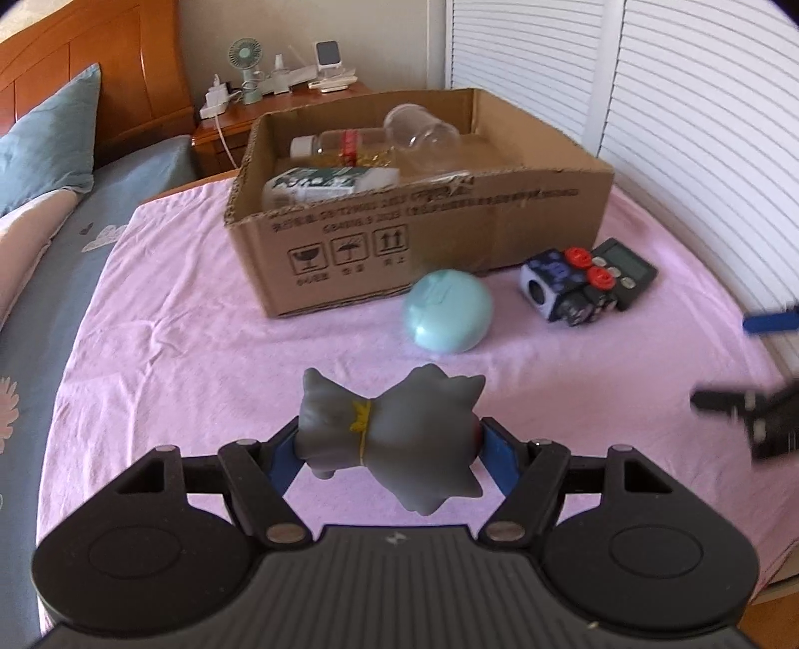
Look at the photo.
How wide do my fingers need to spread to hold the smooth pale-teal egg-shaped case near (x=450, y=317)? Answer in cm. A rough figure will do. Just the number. 5
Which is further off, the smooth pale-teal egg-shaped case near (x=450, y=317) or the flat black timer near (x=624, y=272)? flat black timer
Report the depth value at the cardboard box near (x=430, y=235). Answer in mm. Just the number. 213
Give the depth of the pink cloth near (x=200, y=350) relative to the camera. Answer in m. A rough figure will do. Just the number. 0.22
